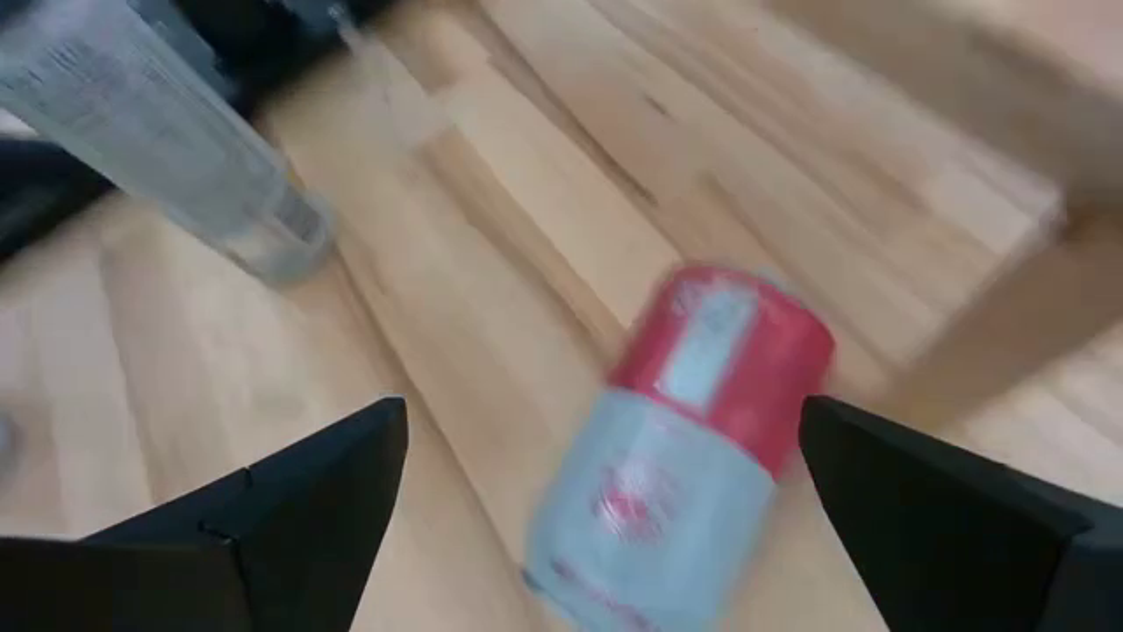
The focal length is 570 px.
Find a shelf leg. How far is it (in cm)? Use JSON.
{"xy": [983, 334], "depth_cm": 21.8}
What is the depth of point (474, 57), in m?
0.35
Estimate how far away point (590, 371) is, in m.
0.25
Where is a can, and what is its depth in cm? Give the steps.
Location: (690, 438)
Edges: (591, 413), (769, 505)
Size in the image = sqrt((769 - 591)^2 + (505 - 413)^2) = 200 px
Actual size ≈ 6.1 cm
Distance from the camera = focal length * actual size / size in the image = 570 * 6.1 / 200 = 17.4 cm
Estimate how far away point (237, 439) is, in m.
0.28
